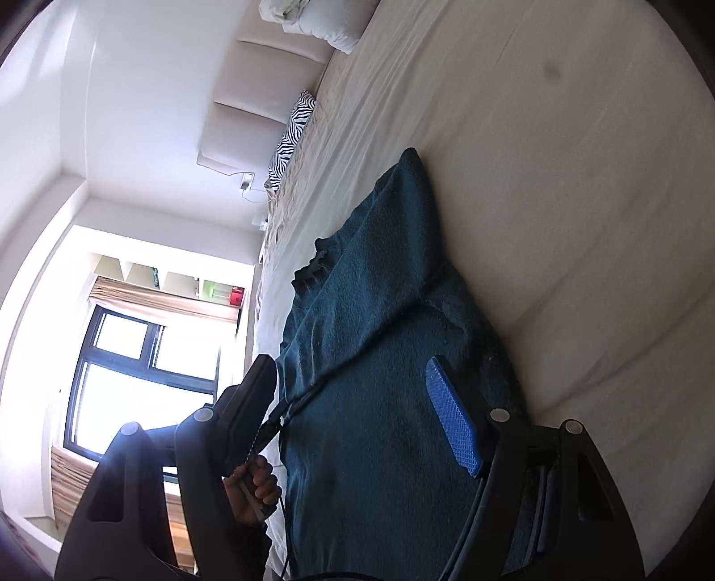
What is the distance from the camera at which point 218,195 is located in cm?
202.9

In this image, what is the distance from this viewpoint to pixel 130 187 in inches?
69.24

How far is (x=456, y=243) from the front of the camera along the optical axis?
181mm

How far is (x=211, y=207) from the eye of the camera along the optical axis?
2.112 m

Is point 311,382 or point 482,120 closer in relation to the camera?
point 482,120

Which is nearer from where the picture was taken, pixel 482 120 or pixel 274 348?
pixel 482 120

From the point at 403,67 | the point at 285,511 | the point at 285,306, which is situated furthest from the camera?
the point at 285,306

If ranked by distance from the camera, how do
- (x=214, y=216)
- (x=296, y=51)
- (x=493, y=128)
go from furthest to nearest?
(x=214, y=216) → (x=296, y=51) → (x=493, y=128)

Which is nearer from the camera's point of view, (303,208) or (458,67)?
(458,67)

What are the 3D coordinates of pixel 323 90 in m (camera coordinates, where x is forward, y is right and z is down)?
(1.067, -0.122, -0.924)

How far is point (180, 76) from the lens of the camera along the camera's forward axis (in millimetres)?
1166

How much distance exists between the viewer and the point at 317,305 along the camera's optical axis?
0.407 m

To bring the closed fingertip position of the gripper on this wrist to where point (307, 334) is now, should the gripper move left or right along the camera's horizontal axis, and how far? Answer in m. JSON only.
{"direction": "left", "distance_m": 0.067}

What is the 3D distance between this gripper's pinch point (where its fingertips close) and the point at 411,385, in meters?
0.094

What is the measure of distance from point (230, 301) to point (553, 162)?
2.863m

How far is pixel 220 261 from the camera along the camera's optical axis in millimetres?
2159

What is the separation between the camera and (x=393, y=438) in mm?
200

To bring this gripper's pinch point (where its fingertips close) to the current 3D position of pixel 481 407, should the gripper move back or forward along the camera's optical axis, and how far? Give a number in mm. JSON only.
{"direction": "back", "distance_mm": 54}

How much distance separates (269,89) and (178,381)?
2643 mm

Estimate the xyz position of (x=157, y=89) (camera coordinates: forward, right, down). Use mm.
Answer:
(1185, -1323, -1354)

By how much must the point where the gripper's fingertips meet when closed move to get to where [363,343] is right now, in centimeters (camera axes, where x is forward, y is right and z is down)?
(13.9, 1.3, 2.0)

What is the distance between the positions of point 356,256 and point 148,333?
297.0cm

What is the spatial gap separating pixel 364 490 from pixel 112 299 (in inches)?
120.54

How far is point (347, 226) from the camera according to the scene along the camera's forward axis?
1.247ft

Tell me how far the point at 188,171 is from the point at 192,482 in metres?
2.346

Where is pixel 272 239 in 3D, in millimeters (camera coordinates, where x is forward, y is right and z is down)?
(1140, -325, -195)

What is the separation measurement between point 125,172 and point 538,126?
267.2 cm
